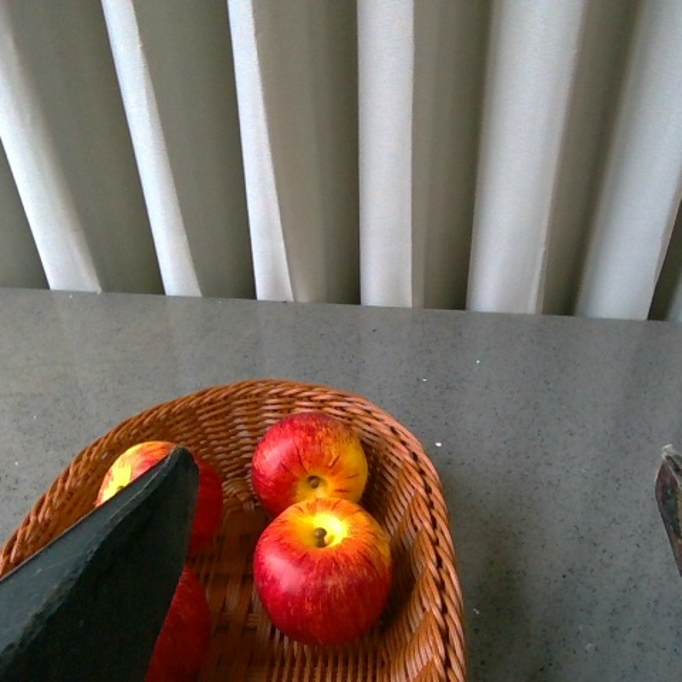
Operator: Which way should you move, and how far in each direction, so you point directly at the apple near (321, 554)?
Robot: Left by 3.2 cm, then down by 15.3 cm.
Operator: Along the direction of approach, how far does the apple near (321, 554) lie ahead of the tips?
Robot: 11.0 cm.
